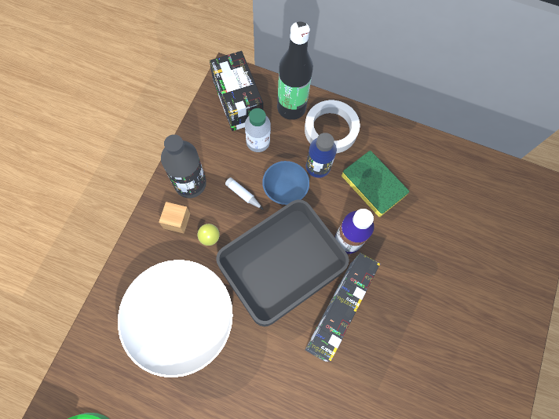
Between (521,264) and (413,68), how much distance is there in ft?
1.722

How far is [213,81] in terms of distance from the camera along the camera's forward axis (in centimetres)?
94.3

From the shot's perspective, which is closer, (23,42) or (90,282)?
(90,282)

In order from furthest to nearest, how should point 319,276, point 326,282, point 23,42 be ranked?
point 23,42 > point 319,276 > point 326,282

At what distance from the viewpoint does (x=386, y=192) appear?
85.2 cm

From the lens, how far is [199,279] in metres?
0.786

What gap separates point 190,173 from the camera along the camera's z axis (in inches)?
30.00

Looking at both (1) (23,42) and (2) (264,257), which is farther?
(1) (23,42)

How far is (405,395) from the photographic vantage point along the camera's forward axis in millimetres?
764

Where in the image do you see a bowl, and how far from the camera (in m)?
(286, 182), 0.874 m

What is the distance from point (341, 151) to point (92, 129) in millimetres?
1140

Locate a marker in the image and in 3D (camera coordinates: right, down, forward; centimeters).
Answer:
[242,192], at (-7.0, -3.2, 85.0)

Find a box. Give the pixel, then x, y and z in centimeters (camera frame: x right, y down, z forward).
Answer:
(235, 88), at (-8.3, -23.1, 85.8)

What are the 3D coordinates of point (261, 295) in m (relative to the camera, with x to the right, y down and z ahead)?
(-0.033, 0.153, 0.805)

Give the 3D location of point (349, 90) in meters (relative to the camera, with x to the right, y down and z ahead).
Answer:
(0.197, -0.334, 1.272)

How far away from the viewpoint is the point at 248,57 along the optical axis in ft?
5.869

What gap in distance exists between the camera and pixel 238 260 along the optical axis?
824mm

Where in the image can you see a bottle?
(183, 166)

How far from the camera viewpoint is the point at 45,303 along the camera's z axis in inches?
57.59

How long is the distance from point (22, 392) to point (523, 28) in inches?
64.39

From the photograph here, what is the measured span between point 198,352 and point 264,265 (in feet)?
0.615
